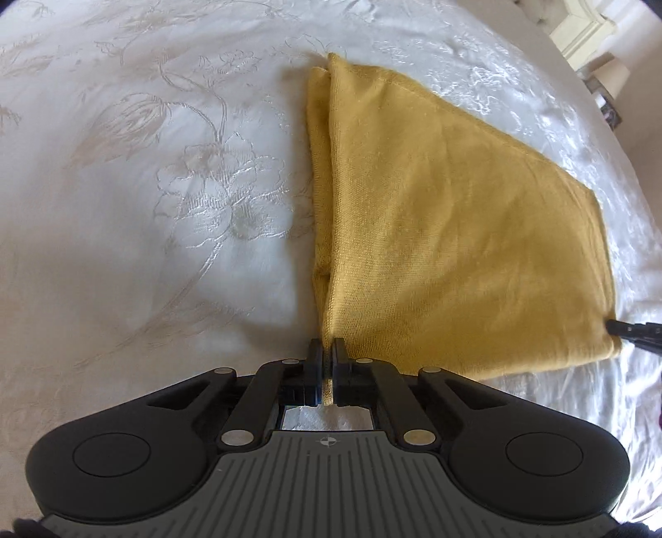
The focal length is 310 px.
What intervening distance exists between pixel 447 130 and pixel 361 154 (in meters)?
0.10

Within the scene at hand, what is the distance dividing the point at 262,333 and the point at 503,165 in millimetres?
252

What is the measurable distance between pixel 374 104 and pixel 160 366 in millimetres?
205

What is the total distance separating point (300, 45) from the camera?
20.6 cm

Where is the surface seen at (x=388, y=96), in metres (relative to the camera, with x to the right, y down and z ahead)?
(0.046, -0.136, 0.201)

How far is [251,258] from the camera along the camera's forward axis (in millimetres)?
138

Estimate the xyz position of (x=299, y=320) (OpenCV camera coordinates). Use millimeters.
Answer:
(-13, 20, 138)

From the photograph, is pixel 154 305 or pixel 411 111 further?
pixel 411 111

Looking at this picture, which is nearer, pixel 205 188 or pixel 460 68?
pixel 205 188

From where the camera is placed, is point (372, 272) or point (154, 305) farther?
point (372, 272)

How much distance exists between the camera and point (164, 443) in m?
0.06

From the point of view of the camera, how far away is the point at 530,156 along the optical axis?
10.55 inches

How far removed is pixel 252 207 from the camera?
0.477 ft

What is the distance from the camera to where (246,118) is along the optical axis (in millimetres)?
160

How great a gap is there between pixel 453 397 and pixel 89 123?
8.57 inches

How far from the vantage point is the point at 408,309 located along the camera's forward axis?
0.16 meters

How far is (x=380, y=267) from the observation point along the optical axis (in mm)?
159

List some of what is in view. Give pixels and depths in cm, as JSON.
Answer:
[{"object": "white embroidered bedspread", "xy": [164, 206], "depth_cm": 12.8}, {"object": "folded mustard-yellow knit garment", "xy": [454, 232], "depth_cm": 18.6}]
